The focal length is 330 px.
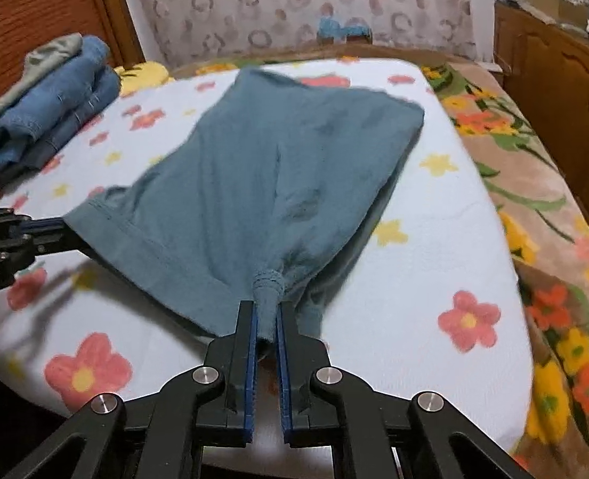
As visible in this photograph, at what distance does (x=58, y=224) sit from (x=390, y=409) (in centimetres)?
22.4

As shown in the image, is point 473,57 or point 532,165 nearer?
point 532,165

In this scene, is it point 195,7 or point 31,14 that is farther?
point 195,7

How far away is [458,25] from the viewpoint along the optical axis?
156.5 centimetres

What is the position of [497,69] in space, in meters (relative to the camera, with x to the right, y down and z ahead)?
(1.296, -1.031, 1.593)

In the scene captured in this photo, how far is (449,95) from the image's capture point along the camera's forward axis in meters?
0.941

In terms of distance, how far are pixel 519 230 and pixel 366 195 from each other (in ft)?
1.552

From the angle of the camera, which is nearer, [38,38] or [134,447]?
[134,447]

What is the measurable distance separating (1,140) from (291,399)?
0.486 meters

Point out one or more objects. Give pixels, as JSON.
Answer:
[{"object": "flowered brown blanket", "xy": [577, 270]}]

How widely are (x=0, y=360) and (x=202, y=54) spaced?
235.2cm

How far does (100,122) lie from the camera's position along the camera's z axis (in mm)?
418

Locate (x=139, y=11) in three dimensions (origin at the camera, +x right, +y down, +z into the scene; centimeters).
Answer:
(-106.5, -163.2, 177.0)

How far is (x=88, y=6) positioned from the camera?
90.2 cm

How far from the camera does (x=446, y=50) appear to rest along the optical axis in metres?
1.698

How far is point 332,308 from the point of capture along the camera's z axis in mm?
163

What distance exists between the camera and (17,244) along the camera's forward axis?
0.547 feet

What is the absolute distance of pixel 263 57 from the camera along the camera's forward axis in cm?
142.7
